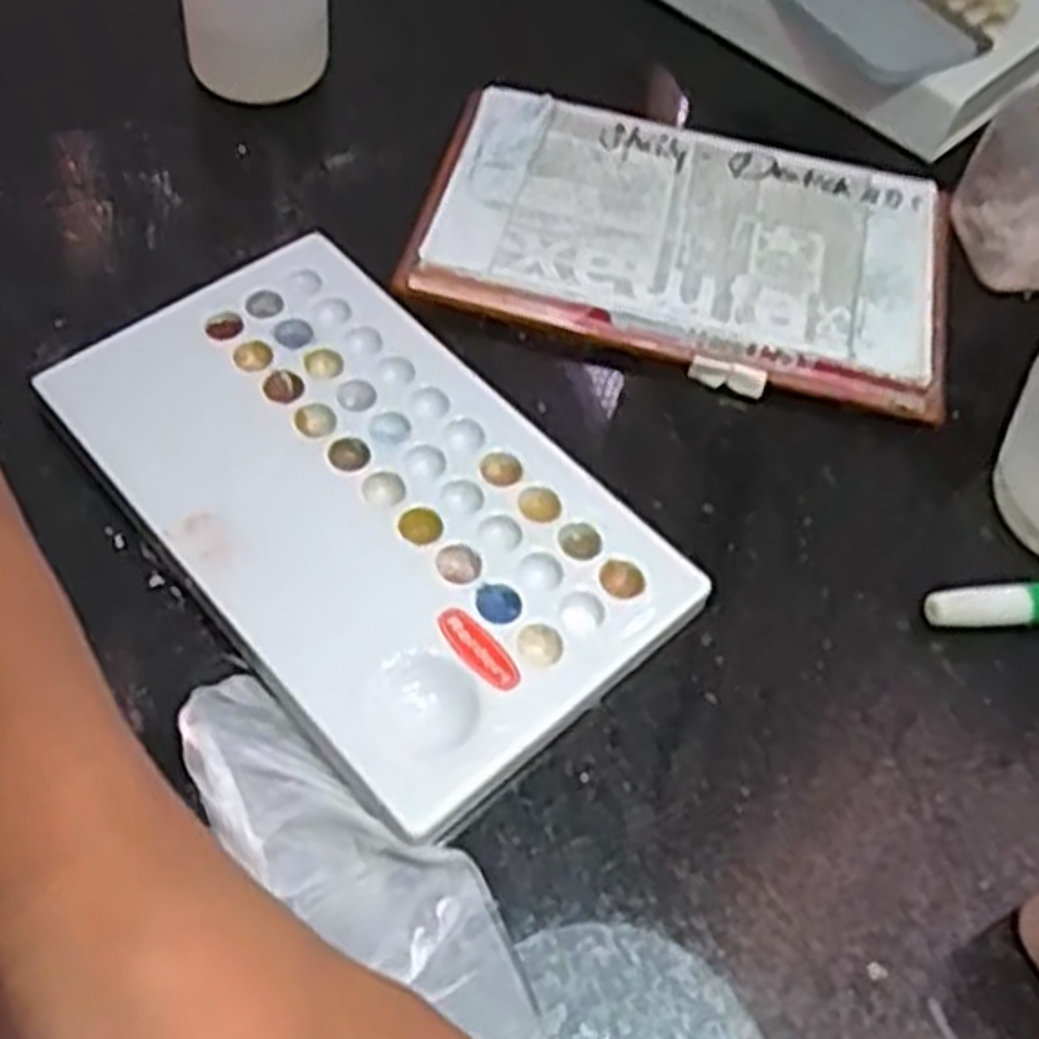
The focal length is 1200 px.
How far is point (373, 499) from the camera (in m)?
0.293
